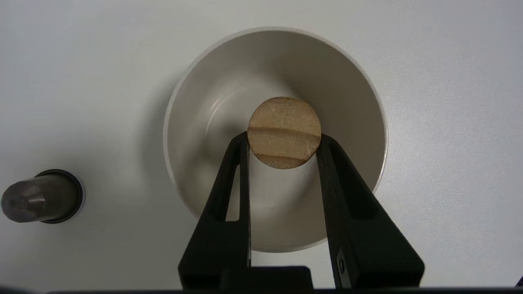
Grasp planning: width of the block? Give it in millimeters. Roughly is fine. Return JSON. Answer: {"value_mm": 33}
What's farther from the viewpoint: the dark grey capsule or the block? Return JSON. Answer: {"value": "dark grey capsule"}
